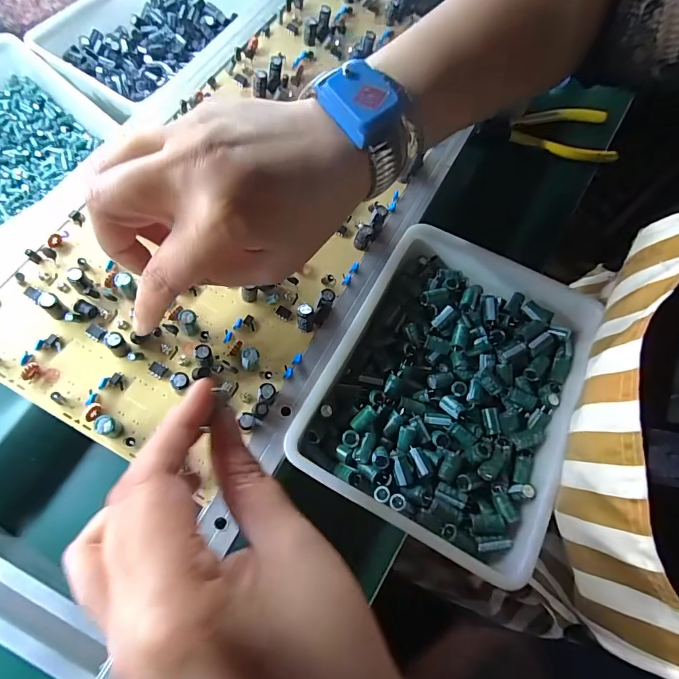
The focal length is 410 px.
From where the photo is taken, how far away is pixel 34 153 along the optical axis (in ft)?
1.124

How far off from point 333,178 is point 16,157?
31.6 cm

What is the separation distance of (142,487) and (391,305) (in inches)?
8.38

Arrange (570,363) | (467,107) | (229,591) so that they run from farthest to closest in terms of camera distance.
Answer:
(570,363), (467,107), (229,591)

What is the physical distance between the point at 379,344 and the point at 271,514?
0.164m

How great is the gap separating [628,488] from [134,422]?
0.244 metres

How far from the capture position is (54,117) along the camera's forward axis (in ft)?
1.166

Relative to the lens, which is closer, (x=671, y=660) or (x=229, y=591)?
(x=229, y=591)

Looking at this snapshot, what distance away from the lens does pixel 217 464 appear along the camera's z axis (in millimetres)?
154

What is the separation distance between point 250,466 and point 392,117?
0.177 meters

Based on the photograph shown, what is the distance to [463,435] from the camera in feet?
0.866

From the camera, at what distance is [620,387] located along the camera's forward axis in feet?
0.641

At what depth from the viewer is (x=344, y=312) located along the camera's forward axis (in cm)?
27.7

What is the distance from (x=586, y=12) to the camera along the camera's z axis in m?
0.256

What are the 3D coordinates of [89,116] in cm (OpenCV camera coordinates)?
(-21.0, -18.5, 33.4)

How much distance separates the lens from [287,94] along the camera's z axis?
0.332 metres

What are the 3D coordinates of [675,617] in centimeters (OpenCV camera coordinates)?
(13.5, 11.3, 17.1)

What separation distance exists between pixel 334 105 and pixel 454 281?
0.149 meters

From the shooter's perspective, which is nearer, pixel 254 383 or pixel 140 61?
pixel 254 383

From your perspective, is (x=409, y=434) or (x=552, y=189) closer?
(x=409, y=434)

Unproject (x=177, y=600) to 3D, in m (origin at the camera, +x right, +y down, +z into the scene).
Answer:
(-0.044, 0.072, 0.106)

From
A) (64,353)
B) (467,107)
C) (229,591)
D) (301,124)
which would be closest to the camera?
(229,591)

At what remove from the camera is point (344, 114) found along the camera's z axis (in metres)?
0.201
